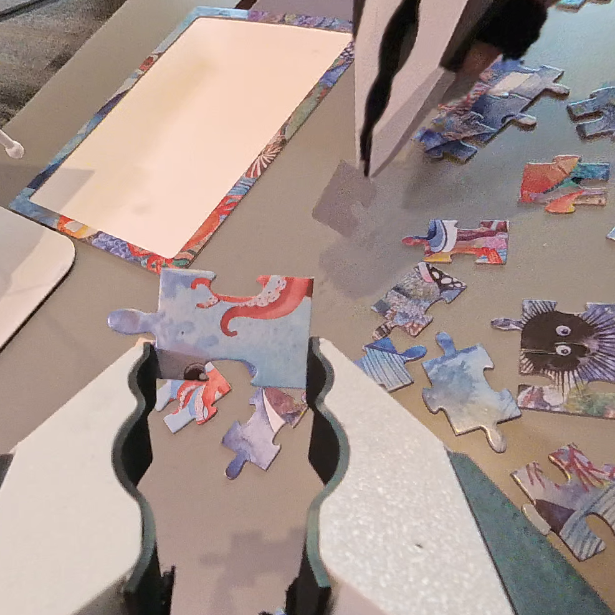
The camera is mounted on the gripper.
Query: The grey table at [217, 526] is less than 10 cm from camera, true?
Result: no
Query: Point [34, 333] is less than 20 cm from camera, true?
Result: no
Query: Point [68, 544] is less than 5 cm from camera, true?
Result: no
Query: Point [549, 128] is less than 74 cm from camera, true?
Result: yes
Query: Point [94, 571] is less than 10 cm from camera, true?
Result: yes
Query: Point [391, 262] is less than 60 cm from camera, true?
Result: yes
